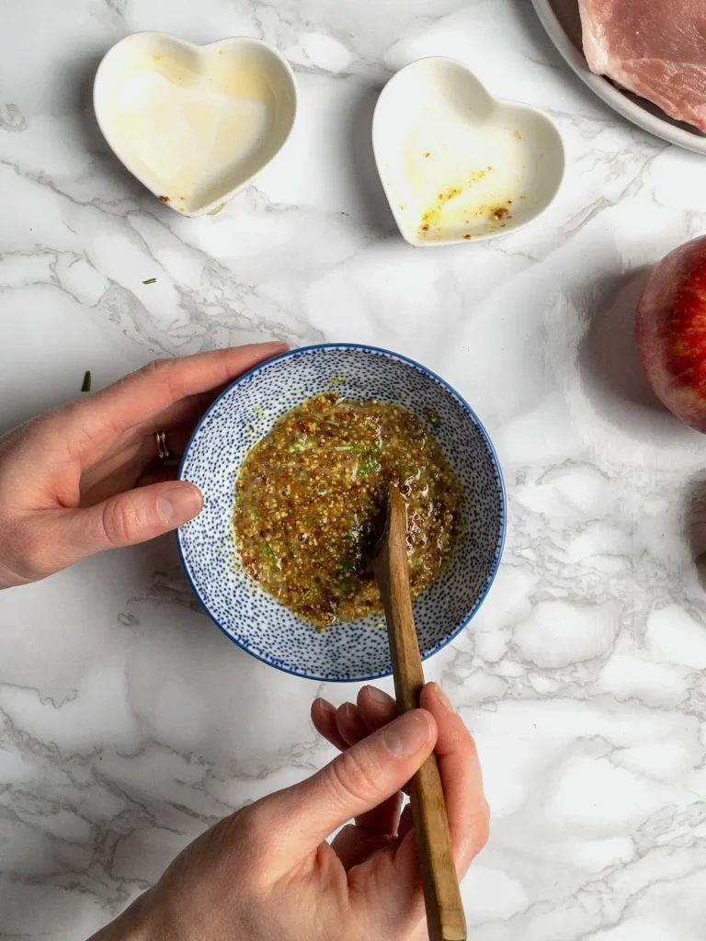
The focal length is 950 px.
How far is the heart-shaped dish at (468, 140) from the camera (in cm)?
41.3
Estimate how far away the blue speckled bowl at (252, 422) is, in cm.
39.1
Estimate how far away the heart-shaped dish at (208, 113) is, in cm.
40.2
